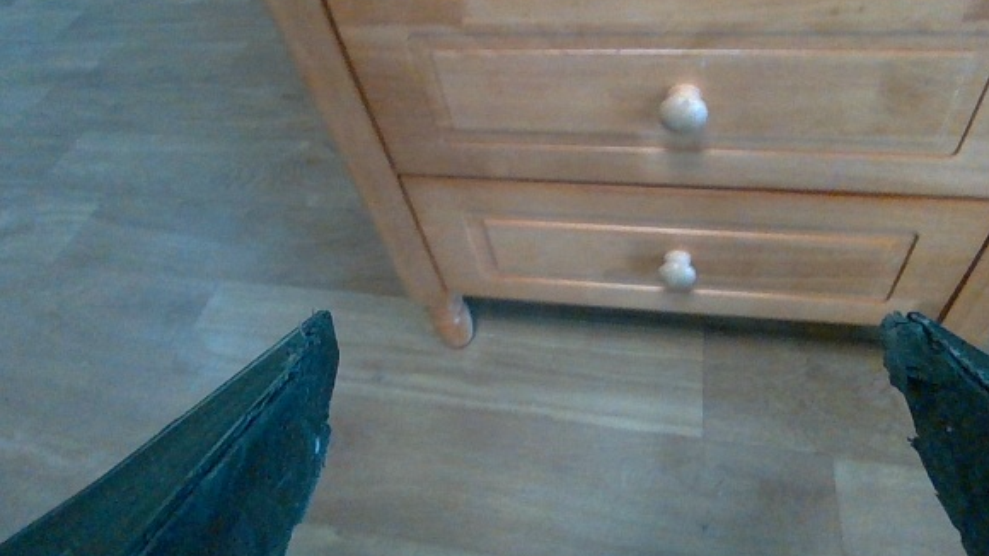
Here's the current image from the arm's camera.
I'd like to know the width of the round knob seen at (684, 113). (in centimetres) Looks like 2.4 centimetres.
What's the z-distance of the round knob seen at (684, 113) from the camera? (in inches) 14.1 inches, roughly.
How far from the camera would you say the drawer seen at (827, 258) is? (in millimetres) Somewhere near 459 millimetres.
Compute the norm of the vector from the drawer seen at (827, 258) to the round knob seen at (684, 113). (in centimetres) ~17.9 centimetres
